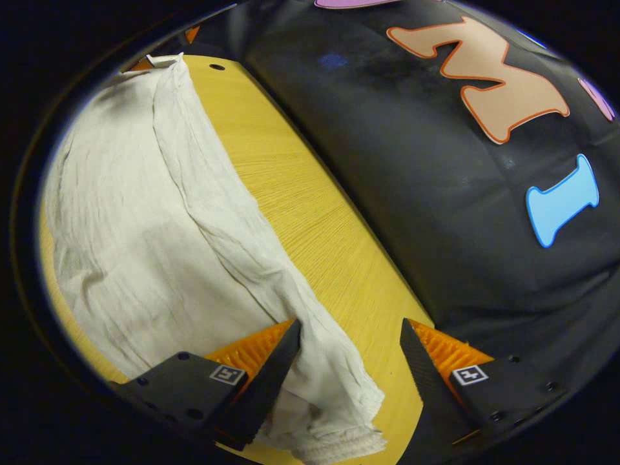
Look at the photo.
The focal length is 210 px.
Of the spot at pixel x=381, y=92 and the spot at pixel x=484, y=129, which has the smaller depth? spot at pixel x=484, y=129
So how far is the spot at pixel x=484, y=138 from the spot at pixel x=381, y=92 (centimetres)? 23.0
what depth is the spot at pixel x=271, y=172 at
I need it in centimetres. 29.8
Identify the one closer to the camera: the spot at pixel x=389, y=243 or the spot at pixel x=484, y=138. spot at pixel x=484, y=138
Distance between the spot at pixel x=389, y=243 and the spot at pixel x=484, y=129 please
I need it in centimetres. 35.4
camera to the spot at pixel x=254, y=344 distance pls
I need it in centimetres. 10.6
